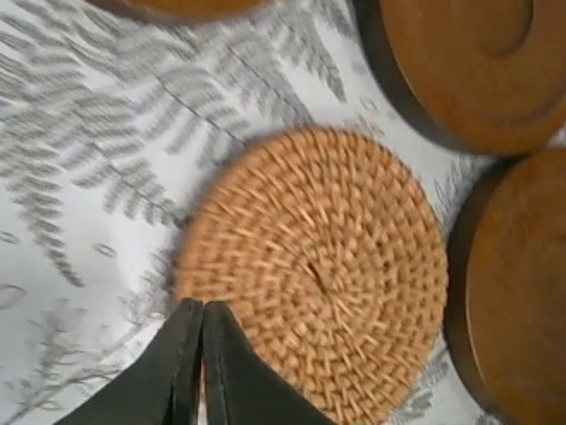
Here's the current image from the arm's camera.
The range from the camera to the spot at pixel (x=420, y=126) is 23 centimeters.
The range from the camera to the spot at pixel (x=563, y=73) is 26 centimeters.
The range from the camera to the spot at pixel (x=350, y=219) is 21 centimeters.
The range from the camera to the spot at pixel (x=104, y=55) is 18 centimeters.
The range from the camera to the spot at pixel (x=248, y=353) is 11 centimeters.
The range from the camera to the spot at pixel (x=246, y=133) is 20 centimeters.
The spot at pixel (x=556, y=184) is at a depth of 26 centimeters.
The distance of the spot at pixel (x=563, y=73) from the spot at pixel (x=350, y=219) is about 11 centimeters.
